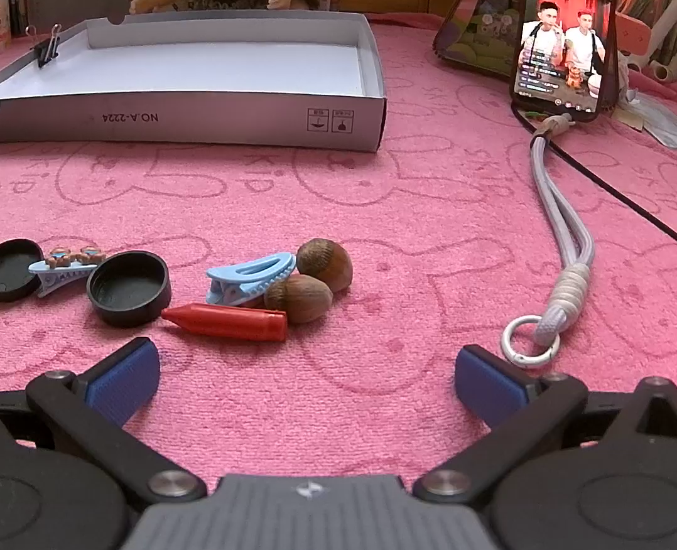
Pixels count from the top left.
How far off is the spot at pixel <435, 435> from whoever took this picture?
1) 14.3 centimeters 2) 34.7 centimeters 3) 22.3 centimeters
1)
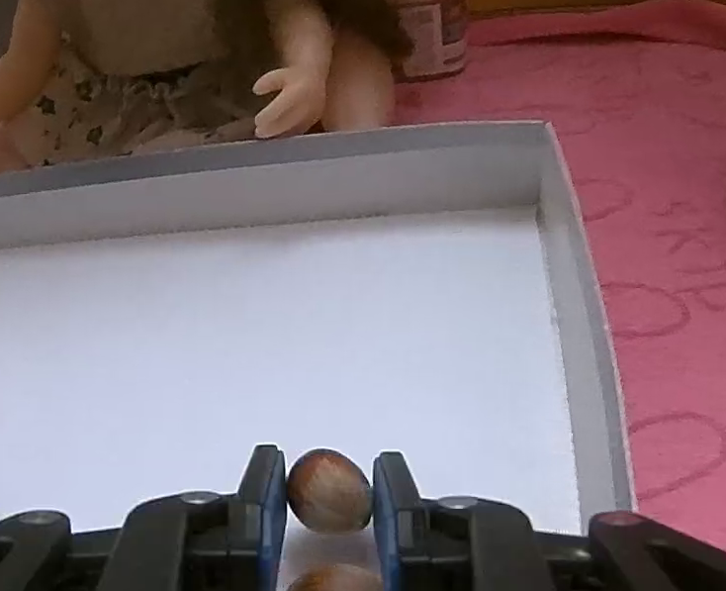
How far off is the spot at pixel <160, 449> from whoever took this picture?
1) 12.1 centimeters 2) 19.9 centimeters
2)
